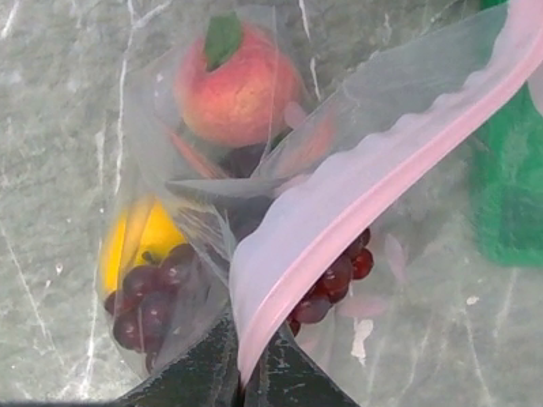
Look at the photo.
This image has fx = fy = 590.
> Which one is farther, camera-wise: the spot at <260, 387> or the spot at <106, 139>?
the spot at <106, 139>
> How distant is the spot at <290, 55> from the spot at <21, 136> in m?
approx. 0.185 m
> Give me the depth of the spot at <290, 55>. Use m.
approx. 0.392 m
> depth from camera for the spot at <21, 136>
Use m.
approx. 0.389 m
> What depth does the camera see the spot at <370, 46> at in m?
approx. 0.395 m
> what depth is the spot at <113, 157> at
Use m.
approx. 0.393 m
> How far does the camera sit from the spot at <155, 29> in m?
approx. 0.388 m
